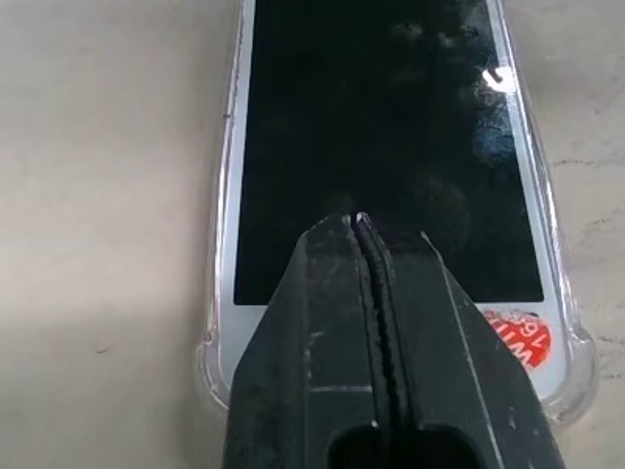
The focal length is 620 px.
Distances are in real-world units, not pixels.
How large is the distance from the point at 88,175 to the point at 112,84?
0.026 m

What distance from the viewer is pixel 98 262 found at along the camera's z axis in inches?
4.60

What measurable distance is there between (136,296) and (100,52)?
6.9 centimetres

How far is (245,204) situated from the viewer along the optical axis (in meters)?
0.114

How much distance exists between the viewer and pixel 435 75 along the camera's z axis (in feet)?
0.413

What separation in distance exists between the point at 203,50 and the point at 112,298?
0.214ft

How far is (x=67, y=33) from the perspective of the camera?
15.2 cm

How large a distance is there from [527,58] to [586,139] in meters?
0.024

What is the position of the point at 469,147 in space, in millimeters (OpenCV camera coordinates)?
(30, -17, 117)

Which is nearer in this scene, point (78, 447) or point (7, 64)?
point (78, 447)

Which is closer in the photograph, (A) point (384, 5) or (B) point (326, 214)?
(B) point (326, 214)

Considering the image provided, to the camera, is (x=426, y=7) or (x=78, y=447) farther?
(x=426, y=7)

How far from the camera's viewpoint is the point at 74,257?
0.118 metres

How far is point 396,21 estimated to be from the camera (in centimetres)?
13.3

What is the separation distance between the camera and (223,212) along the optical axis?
4.49 inches

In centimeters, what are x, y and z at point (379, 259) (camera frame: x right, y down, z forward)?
(0.9, 0.3, 8.3)

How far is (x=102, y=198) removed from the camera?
12.5 centimetres

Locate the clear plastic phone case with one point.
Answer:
(577, 362)
